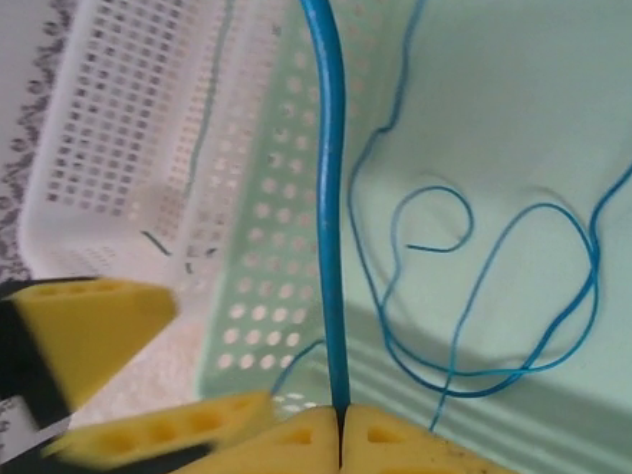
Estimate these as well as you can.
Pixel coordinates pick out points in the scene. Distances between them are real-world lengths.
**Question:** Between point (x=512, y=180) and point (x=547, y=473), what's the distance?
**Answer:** ~0.140 m

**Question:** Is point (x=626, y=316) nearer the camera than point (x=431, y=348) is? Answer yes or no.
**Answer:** Yes

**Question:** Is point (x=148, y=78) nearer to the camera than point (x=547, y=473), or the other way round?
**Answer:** Point (x=547, y=473)

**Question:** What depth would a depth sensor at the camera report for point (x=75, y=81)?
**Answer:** ~0.481 m

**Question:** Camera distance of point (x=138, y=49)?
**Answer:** ~0.502 m

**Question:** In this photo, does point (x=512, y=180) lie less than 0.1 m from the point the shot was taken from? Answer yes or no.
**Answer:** No

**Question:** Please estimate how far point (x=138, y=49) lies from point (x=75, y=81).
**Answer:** ~0.061 m

